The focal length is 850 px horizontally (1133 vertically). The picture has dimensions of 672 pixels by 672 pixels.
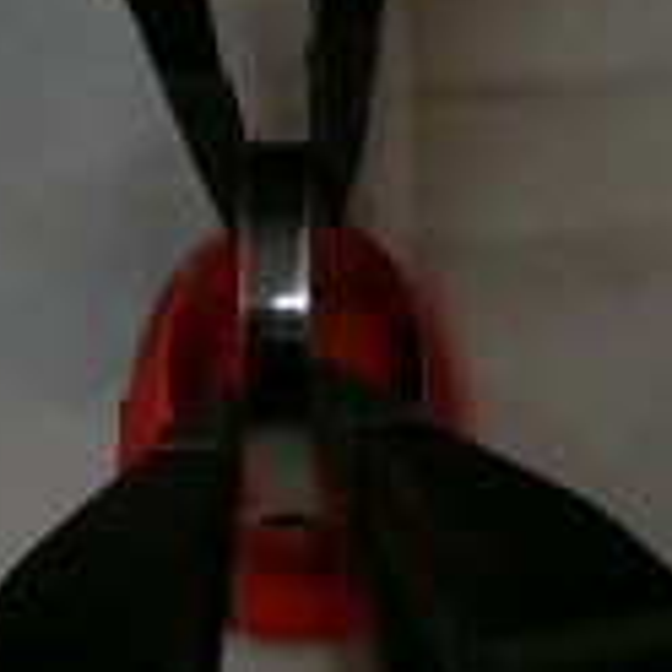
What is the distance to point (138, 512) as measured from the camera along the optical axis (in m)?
0.097

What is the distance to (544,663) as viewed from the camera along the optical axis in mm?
75

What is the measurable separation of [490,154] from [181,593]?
196 mm

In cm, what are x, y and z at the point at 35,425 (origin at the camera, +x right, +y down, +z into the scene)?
(-8.4, 1.9, 23.1)

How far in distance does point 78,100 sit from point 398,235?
0.112 meters

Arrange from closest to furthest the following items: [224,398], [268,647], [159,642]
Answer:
[159,642], [224,398], [268,647]

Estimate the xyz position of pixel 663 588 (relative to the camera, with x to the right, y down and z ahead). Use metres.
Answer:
(0.029, 0.017, 0.079)

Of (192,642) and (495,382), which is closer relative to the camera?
(192,642)

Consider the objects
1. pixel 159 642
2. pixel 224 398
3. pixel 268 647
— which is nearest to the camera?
pixel 159 642

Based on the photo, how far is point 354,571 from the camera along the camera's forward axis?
12.8 centimetres

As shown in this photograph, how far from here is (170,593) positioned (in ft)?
0.269

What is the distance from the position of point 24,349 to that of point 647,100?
195 mm

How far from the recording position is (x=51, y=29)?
28.4 centimetres

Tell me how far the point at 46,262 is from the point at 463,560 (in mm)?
196

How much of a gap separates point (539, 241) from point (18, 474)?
0.505ft

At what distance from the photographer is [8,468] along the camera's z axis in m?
0.227

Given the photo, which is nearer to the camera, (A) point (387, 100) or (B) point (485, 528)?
(B) point (485, 528)

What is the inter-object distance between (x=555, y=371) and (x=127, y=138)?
0.140 metres

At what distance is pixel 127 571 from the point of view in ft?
0.279

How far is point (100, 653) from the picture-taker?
0.073 metres

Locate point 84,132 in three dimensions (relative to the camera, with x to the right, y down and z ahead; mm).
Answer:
(-82, -49, 268)

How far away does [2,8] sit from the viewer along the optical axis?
288mm

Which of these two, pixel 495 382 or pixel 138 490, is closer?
pixel 138 490
